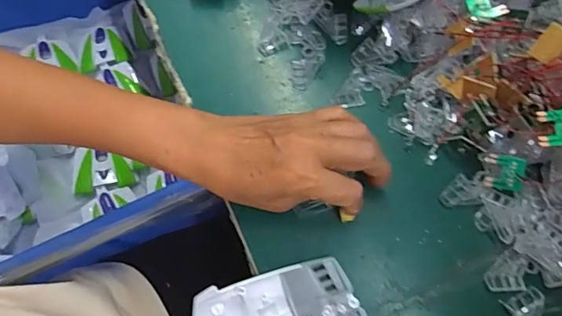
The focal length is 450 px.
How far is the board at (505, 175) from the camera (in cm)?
33.1
